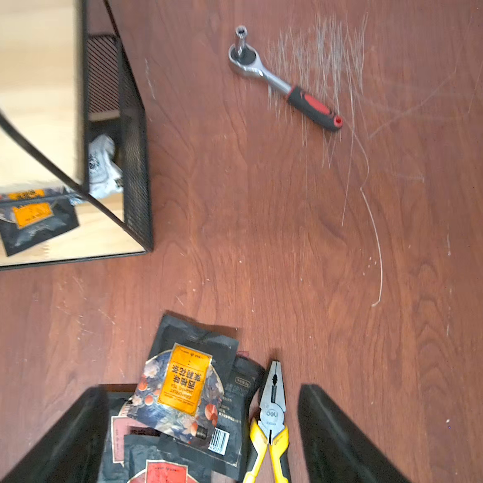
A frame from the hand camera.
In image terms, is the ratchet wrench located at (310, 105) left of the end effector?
no
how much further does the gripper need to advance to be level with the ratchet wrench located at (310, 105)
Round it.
0.28 m
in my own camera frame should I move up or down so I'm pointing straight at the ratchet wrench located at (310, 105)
up
